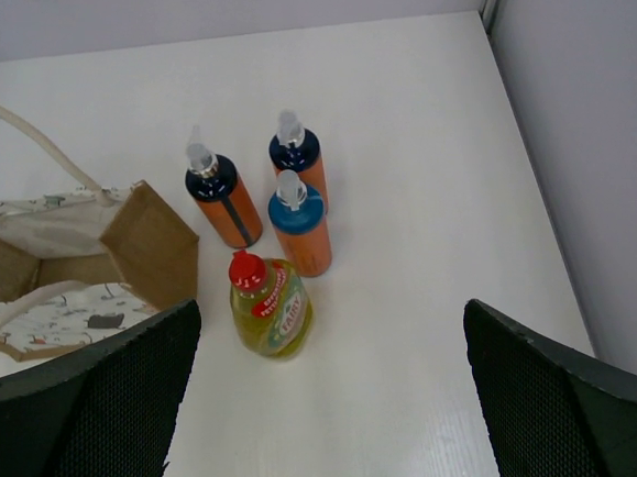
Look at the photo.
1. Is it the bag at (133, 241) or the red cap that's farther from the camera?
The bag
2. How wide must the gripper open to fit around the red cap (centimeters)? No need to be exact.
About 3 centimeters
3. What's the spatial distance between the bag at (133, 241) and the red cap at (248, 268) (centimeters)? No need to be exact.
About 17 centimeters
